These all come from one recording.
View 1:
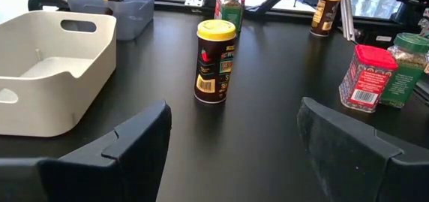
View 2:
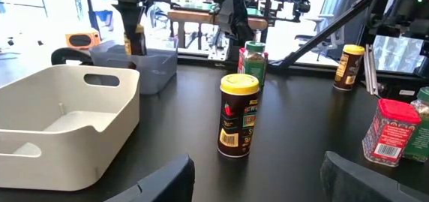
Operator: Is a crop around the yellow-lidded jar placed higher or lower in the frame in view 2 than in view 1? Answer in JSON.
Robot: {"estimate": "lower"}
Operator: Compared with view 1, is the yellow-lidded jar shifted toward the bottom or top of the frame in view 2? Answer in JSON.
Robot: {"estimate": "bottom"}
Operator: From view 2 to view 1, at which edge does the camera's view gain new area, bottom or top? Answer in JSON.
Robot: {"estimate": "bottom"}
